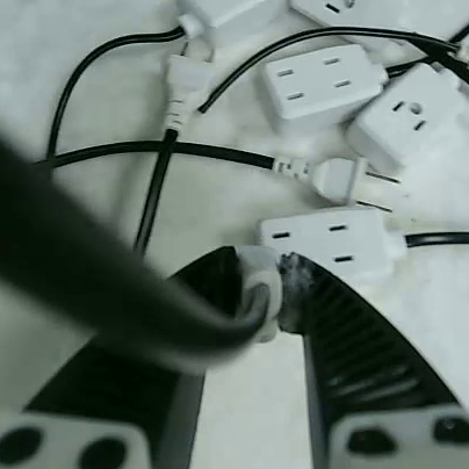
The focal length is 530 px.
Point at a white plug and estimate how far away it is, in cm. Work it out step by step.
Position in the image: (316, 88)
Opposite edges: (316, 51), (334, 124)
Size in pixels = sqrt((334 - 316)**2 + (124 - 51)**2) = 75 px
Actual size ~ 3.3 cm
Distance = focal length * actual size / size in pixels = 530 * 3.3 / 75 = 23.3 cm
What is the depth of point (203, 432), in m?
0.195
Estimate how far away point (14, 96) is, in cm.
24.0
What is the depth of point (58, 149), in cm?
23.2
